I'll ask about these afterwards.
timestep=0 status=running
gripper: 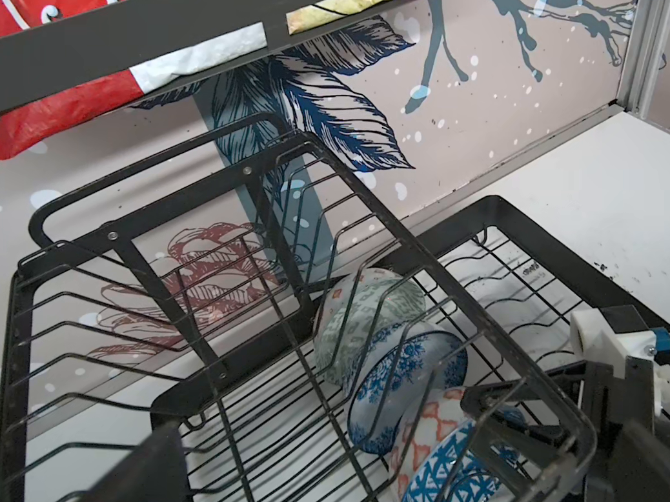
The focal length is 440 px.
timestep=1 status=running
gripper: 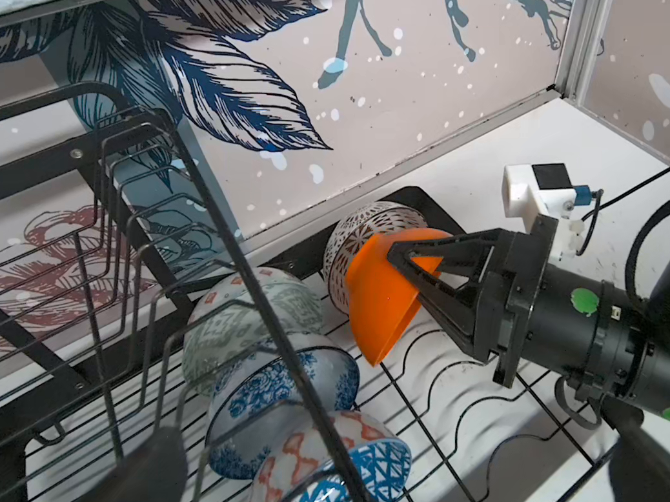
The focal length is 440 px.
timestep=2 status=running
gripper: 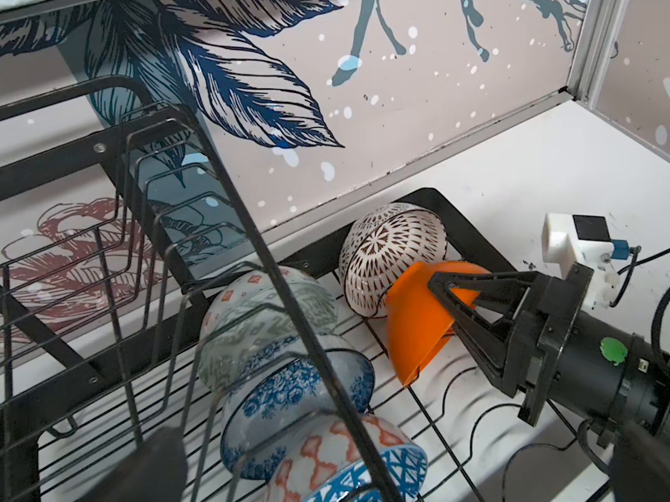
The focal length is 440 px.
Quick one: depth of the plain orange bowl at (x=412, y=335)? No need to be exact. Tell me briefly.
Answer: 33 centimetres, roughly.
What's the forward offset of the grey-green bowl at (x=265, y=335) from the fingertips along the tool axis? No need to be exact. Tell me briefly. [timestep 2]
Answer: 19 centimetres along the approach axis.
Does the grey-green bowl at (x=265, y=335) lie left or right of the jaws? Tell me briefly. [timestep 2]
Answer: Left!
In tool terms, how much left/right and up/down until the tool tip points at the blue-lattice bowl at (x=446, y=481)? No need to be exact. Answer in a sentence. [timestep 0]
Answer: Adjust 4 centimetres right and 19 centimetres down.
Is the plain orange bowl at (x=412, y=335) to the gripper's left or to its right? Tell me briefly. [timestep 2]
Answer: Confirmed: right.
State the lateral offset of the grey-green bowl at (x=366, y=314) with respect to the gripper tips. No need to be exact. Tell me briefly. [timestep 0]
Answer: Maybe 2 centimetres left.
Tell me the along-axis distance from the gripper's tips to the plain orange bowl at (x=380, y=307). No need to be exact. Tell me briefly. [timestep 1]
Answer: Roughly 19 centimetres.
